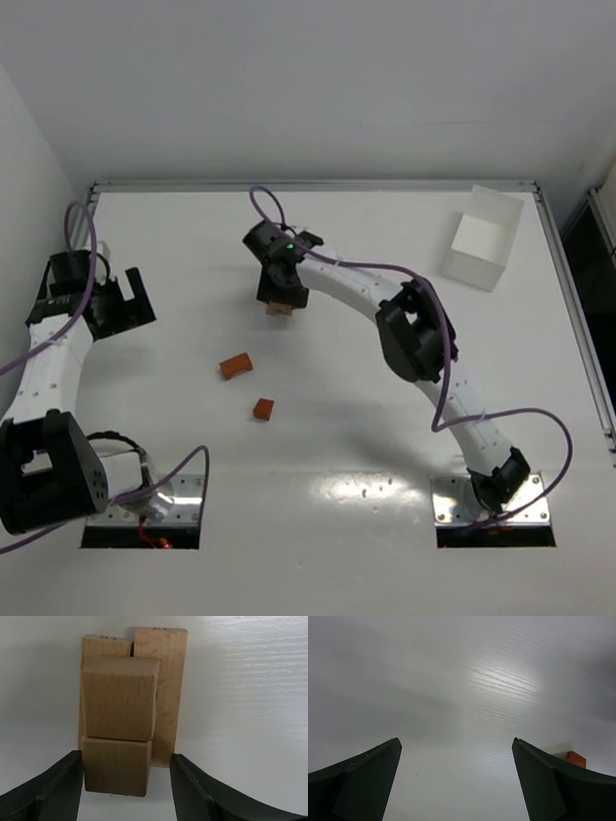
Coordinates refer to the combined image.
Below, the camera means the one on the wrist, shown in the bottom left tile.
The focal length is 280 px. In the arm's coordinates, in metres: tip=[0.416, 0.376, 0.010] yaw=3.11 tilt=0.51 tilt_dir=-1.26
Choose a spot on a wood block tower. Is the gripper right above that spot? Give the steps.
Wood block tower: at (125, 697)
Going straight down, the gripper lands at: (124, 758)
Error right in the picture ~ 0.005 m
Error up in the picture ~ 0.040 m
Picture right, in the arm's axes = (cos(yaw), sin(yaw)) = (cos(3.11), sin(3.11)) = (-1.000, 0.032)
Picture up, in the arm's axes = (-sin(yaw), cos(yaw)) = (-0.032, -1.000)
Move = error right * picture right + error up * picture up = 0.005 * (-1.000, 0.032) + 0.040 * (-0.032, -1.000) = (-0.006, -0.040) m
New position = tip + move = (0.416, 0.376) + (-0.006, -0.040) = (0.410, 0.336) m
Length of the move = sqrt((-0.006)**2 + (-0.040)**2) = 0.040 m
Lined up (within 0.02 m)? 0.040 >= 0.02, so no
